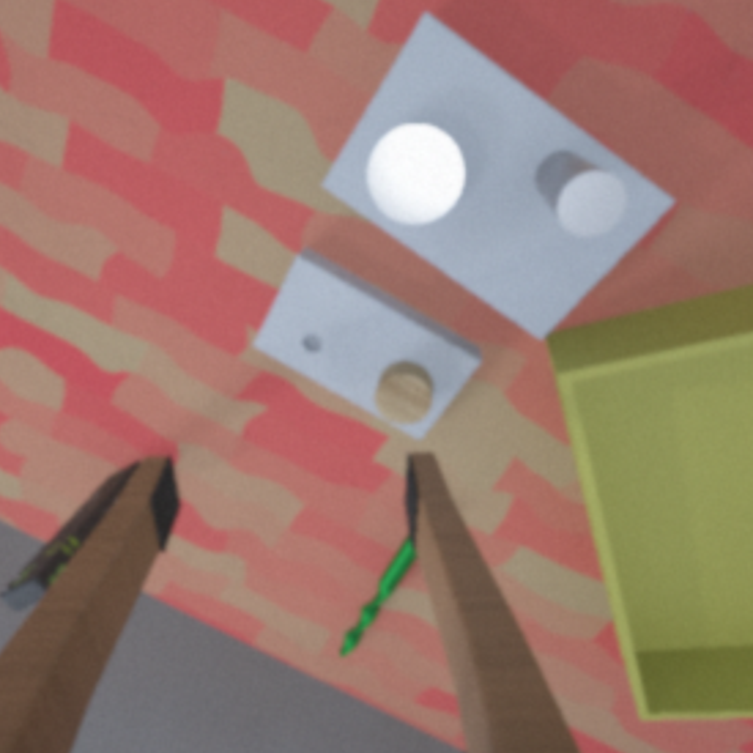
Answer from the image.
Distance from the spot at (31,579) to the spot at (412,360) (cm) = 16.0
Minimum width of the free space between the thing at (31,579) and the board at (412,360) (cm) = 9.7
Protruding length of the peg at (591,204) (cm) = 4.5
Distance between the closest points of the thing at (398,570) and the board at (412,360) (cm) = 4.3
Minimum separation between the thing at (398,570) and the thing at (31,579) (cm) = 12.0
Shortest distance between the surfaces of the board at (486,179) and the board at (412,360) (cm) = 1.9
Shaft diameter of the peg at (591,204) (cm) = 1.4
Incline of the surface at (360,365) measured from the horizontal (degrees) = 0
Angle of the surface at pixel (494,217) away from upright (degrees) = 90
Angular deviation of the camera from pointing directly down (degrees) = 29
